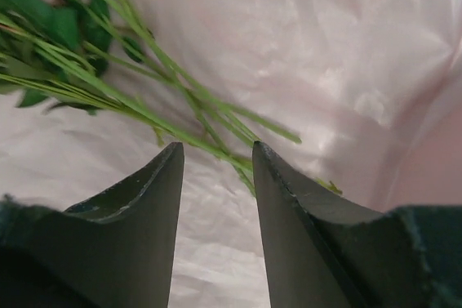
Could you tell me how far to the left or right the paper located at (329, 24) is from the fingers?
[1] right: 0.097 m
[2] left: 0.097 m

1

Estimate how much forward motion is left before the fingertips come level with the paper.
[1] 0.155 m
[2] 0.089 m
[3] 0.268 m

1

